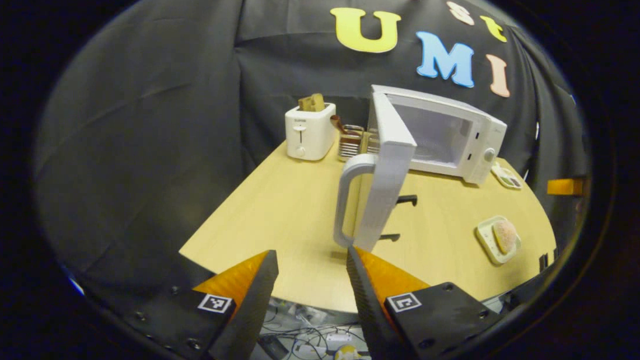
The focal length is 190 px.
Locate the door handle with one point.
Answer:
(349,199)

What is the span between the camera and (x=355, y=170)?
0.196 meters

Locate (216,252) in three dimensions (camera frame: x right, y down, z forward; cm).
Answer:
(-20.3, 16.7, 30.2)

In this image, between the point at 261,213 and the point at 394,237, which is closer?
the point at 394,237

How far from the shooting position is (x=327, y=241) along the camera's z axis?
13.82 inches

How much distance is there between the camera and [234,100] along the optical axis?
788mm

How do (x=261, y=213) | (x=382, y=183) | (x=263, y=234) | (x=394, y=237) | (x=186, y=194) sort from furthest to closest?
(x=186, y=194)
(x=261, y=213)
(x=263, y=234)
(x=394, y=237)
(x=382, y=183)

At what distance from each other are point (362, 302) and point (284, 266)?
0.250 meters

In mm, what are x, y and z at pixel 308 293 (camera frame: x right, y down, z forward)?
(-16, 212, 254)

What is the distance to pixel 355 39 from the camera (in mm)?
632

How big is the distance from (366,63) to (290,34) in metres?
0.409

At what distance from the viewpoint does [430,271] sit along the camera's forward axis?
0.277 meters

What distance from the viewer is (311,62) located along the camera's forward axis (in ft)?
2.402

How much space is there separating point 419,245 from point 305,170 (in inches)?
15.63

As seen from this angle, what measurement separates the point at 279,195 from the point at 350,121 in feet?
2.140

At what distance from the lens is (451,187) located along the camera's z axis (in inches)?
19.66

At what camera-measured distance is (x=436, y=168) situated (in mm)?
522
